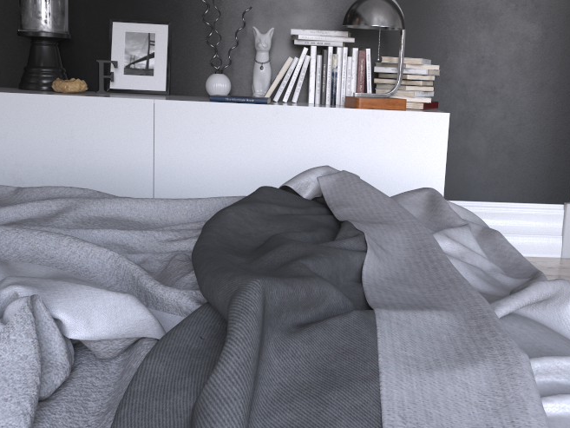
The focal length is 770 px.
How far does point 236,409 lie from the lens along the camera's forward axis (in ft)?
2.65

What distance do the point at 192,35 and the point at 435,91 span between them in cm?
144

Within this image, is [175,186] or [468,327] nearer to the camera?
[468,327]

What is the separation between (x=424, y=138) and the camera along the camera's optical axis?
3864 mm

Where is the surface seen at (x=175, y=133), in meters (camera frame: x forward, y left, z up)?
(3.85, 0.54, 0.40)

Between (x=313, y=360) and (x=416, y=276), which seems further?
(x=416, y=276)

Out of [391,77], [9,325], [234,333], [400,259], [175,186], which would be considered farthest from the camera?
[391,77]

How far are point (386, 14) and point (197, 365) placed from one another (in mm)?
3049

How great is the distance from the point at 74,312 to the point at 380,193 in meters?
1.15

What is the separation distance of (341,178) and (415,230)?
1.60ft

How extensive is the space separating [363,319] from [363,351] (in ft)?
0.27

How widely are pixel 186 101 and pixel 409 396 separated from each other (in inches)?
121

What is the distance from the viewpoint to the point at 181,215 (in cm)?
203

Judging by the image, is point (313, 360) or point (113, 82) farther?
point (113, 82)

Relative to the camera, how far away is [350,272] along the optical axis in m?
1.40

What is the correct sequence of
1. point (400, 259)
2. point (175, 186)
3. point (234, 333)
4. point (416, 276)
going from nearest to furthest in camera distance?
point (234, 333) → point (416, 276) → point (400, 259) → point (175, 186)

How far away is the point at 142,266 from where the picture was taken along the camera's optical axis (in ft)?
5.26

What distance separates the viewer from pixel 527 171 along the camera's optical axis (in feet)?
15.0

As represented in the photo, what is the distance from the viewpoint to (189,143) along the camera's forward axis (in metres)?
3.86

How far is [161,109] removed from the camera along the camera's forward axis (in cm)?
383

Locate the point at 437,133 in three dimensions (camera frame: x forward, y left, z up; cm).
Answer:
(386, -78, 41)

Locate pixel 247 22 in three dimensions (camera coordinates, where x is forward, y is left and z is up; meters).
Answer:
(4.39, 0.21, 1.09)

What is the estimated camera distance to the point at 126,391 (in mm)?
928
